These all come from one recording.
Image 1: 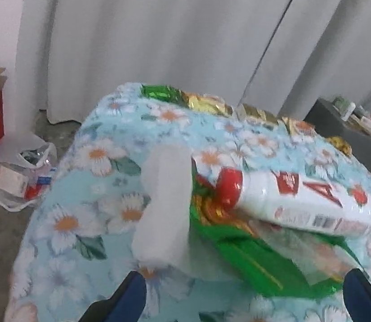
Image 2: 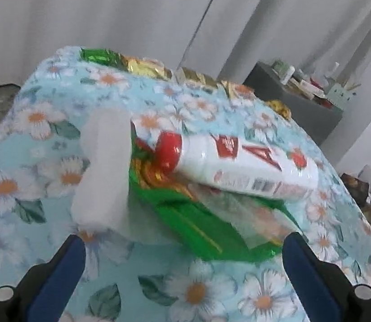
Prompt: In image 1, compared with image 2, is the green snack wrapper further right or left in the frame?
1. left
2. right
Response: 2. right

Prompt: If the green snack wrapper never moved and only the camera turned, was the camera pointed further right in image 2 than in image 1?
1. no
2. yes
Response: 2. yes

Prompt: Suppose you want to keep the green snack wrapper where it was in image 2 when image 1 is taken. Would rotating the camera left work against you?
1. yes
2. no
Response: 1. yes

